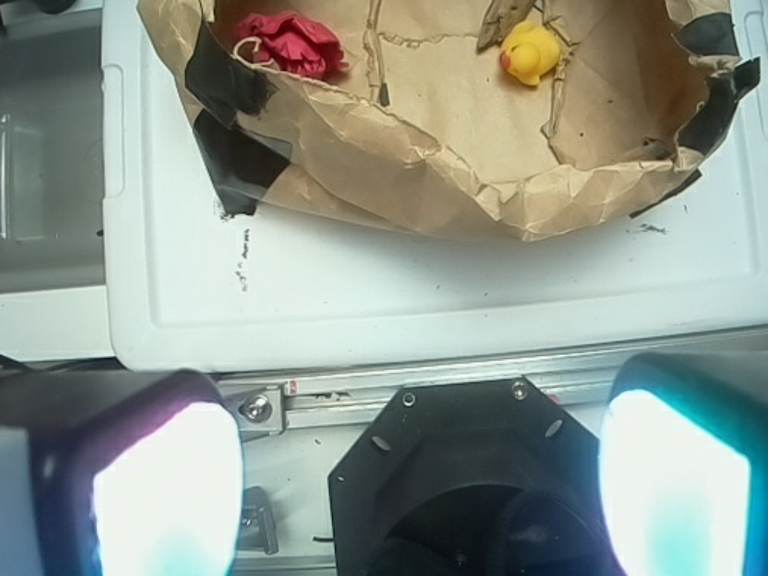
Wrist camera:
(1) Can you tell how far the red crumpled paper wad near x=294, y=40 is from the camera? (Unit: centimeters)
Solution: Approx. 26.0 cm.
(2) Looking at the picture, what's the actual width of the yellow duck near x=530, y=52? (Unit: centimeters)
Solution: Approx. 3.3 cm.
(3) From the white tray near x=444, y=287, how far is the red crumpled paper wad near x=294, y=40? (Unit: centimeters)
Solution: Approx. 15.8 cm.
